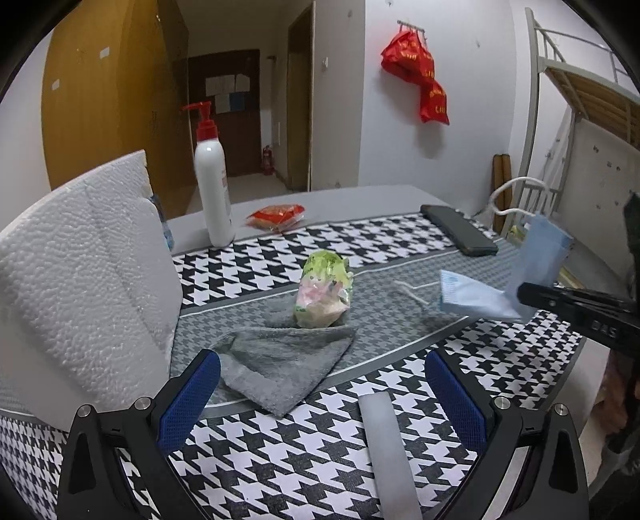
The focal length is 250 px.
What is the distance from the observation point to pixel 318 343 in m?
0.178

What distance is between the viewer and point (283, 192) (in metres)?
2.756

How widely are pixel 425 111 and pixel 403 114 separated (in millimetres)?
139

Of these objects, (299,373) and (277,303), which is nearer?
(299,373)

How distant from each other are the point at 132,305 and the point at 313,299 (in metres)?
0.132

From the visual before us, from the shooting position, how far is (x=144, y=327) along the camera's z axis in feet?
0.452

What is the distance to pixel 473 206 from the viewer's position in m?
1.796

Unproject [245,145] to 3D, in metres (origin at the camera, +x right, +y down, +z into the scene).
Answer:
(-1.147, -2.007, 3.191)

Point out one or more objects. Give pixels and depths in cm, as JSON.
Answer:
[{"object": "green packet", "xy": [324, 291], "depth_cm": 19.2}, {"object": "grey towel", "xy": [279, 364], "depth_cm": 16.7}]

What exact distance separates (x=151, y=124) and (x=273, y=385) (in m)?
1.986

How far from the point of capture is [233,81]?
2.496 meters

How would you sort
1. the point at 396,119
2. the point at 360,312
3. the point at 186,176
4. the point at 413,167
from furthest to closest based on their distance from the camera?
1. the point at 186,176
2. the point at 413,167
3. the point at 396,119
4. the point at 360,312

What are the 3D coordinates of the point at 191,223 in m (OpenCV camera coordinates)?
(-0.234, -0.099, 0.389)

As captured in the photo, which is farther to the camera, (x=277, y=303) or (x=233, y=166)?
(x=233, y=166)

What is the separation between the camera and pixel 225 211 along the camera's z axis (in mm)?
298

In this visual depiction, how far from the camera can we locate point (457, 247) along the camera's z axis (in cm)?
33.4

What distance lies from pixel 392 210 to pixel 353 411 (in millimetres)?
370

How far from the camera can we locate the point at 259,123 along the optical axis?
10.010ft
